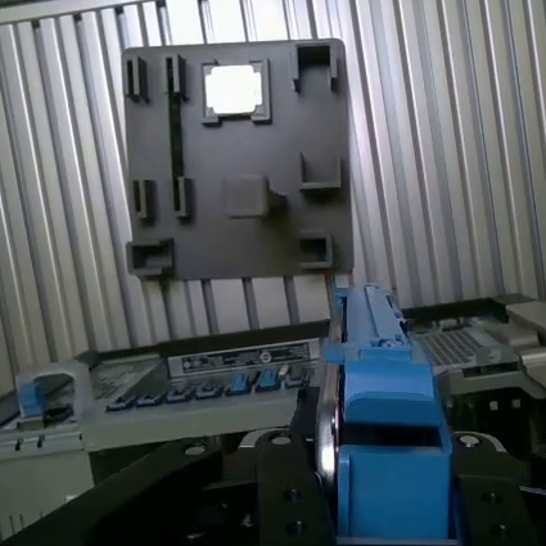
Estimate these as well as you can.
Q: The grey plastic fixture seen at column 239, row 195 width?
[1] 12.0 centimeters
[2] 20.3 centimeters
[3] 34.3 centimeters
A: 2
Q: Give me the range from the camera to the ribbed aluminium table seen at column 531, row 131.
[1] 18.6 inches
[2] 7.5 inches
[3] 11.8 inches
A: 1
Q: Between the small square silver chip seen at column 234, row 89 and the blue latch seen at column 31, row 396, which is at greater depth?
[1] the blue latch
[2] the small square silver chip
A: 2
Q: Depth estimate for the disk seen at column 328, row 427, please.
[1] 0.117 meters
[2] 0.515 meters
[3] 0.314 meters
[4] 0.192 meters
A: 1
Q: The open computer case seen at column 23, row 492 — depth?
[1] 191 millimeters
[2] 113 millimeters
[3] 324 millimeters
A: 3
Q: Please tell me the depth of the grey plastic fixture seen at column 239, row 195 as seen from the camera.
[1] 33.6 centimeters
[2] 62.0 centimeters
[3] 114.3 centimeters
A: 1
